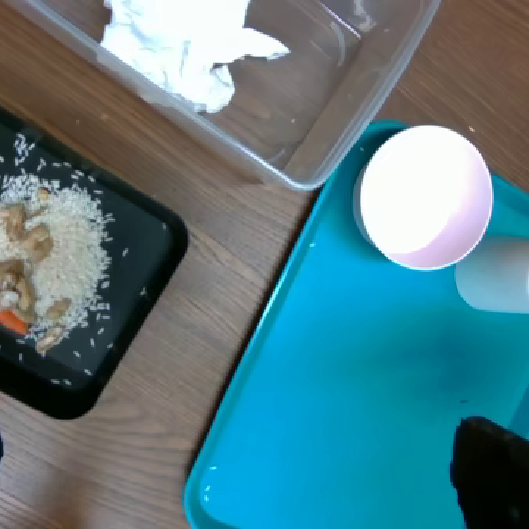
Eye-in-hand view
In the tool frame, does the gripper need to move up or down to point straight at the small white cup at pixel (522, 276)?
down
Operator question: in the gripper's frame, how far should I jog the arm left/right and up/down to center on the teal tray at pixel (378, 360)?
14.2 cm to the right, then 20.8 cm down
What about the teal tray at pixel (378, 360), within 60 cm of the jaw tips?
yes
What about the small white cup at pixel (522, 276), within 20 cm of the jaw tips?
no
